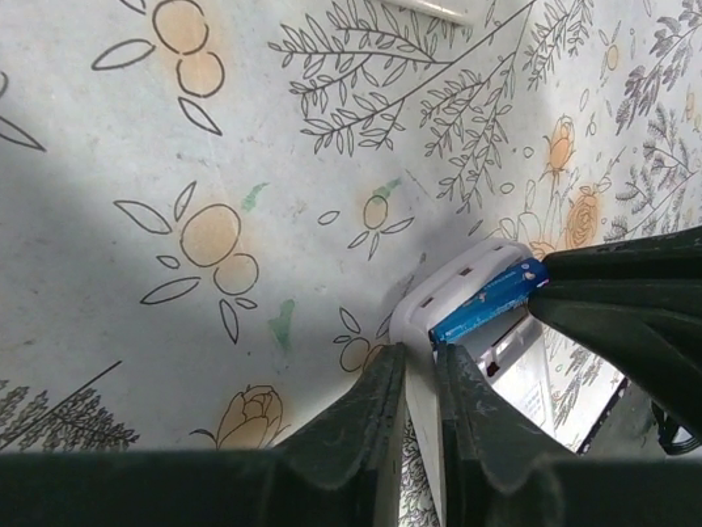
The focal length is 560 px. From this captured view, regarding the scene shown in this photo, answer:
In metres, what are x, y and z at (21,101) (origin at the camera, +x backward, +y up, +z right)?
(-0.090, 0.023, -0.047)

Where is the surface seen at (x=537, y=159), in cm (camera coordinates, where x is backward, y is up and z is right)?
(-18.5, 3.5, 6.3)

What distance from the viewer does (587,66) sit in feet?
0.64

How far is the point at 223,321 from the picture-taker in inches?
4.66

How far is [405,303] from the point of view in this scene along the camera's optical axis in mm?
152

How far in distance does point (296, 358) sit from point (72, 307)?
49 mm

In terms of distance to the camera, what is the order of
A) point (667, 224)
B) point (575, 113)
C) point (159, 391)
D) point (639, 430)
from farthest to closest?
point (639, 430)
point (667, 224)
point (575, 113)
point (159, 391)

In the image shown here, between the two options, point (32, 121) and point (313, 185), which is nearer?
point (32, 121)

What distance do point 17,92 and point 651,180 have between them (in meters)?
0.26

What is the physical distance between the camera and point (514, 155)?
0.574 ft

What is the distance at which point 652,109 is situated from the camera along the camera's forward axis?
24.0cm

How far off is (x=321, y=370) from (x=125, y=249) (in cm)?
5.5

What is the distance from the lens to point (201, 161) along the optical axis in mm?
109

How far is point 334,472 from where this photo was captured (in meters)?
0.07

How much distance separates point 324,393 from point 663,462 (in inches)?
4.51

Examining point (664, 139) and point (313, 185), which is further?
point (664, 139)

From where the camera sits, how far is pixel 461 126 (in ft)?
0.51

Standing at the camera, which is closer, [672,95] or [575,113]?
[575,113]

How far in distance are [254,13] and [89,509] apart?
9.8 centimetres

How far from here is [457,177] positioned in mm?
159

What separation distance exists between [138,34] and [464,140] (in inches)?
3.49

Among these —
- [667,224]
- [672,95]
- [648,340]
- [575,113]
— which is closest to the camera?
[648,340]

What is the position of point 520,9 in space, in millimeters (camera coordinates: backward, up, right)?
(-162, 75, 50)
